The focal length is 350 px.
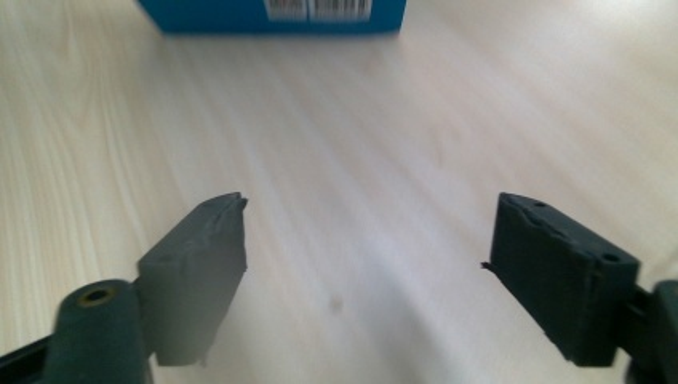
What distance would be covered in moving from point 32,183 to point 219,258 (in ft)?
0.580

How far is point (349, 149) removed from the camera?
199 millimetres

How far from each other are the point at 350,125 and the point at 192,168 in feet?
0.308

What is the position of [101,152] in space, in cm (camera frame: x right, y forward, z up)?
(-13.7, 20.0, 2.2)

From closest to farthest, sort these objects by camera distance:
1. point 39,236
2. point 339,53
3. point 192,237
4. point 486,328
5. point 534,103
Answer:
point 192,237, point 486,328, point 39,236, point 534,103, point 339,53

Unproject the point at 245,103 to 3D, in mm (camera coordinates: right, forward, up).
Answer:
(-58, 218, 55)

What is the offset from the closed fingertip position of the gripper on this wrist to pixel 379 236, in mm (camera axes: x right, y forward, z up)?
(12, 60, -15)

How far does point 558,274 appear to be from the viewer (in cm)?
7.3

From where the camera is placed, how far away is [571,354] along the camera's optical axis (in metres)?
0.070

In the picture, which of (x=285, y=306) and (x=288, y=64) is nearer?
(x=285, y=306)

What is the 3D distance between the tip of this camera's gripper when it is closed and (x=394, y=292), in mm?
63

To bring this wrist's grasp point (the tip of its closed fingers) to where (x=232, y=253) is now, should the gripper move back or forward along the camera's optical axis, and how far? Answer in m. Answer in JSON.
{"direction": "back", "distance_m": 0.023}

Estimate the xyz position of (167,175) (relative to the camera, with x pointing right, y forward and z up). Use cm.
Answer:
(-9.5, 19.2, 0.9)

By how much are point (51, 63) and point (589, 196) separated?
1.138 feet

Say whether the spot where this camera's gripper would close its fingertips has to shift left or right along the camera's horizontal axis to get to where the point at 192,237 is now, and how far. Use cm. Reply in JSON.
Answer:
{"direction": "left", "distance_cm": 4.0}

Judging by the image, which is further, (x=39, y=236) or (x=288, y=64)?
(x=288, y=64)

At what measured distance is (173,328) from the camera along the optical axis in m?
0.067

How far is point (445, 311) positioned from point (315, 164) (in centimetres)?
10.0

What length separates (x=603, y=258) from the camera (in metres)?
0.066

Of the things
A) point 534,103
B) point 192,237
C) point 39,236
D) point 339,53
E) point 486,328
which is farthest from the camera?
point 339,53

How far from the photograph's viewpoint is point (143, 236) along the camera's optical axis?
6.83 inches

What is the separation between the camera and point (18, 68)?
0.772 feet

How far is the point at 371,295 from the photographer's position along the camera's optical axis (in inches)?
6.22

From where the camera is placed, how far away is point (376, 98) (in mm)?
219

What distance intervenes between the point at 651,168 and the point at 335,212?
0.580 feet

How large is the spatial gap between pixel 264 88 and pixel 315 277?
12.9 cm

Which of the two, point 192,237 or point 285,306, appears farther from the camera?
point 285,306
